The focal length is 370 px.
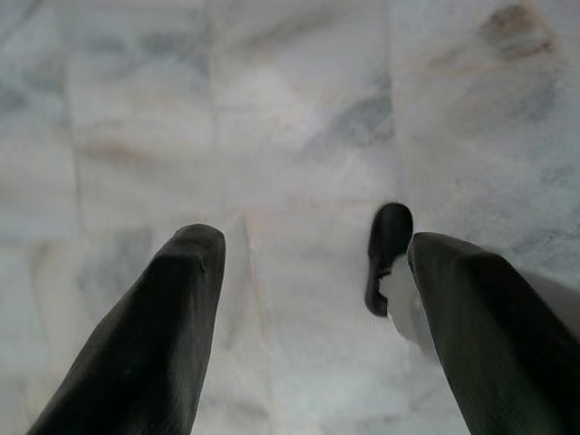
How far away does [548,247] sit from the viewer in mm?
611

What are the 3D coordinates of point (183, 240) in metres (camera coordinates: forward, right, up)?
(0.082, -0.025, -0.005)

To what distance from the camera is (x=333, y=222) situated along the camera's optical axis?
2.076ft

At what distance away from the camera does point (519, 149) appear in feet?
2.00

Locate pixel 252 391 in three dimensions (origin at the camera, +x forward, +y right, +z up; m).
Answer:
(0.666, -0.074, -0.320)

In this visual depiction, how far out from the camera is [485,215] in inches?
24.19

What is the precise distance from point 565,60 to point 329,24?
0.40 metres

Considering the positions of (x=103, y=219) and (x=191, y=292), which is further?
(x=103, y=219)

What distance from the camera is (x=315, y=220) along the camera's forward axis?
24.99 inches

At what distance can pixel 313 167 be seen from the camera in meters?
0.65

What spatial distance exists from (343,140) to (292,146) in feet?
0.29

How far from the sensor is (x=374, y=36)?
625mm

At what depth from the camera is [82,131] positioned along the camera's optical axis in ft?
2.21

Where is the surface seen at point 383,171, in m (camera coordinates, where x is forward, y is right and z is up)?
(0.628, 0.156, 0.079)

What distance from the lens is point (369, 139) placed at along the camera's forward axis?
63.8 centimetres

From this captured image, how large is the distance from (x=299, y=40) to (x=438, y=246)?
63.2 cm

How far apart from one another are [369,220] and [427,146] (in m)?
0.16

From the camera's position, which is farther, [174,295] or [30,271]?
[30,271]

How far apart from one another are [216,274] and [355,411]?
0.66 m

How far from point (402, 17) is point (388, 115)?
16.7 centimetres
